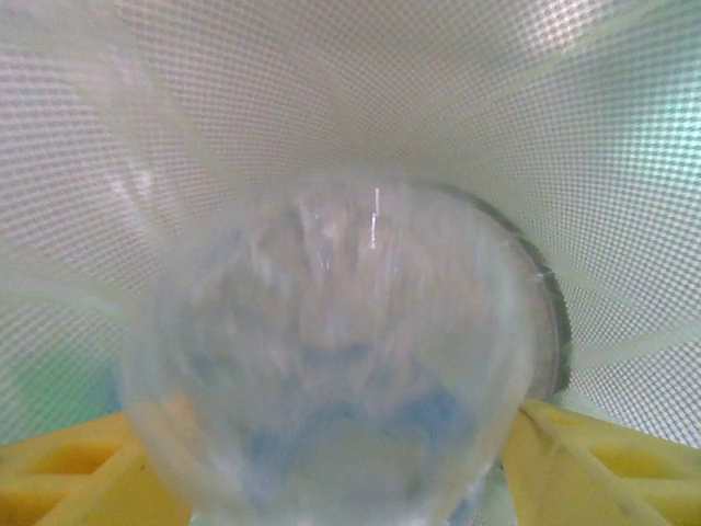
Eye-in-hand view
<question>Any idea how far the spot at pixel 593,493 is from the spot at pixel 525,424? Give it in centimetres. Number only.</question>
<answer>2</answer>
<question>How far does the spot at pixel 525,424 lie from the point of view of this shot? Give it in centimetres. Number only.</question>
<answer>8</answer>
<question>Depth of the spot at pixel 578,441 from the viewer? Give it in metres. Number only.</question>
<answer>0.07</answer>
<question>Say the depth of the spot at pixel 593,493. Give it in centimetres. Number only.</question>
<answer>6</answer>
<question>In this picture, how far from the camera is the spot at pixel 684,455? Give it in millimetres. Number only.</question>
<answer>67</answer>
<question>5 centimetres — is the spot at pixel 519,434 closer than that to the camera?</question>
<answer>Nope</answer>
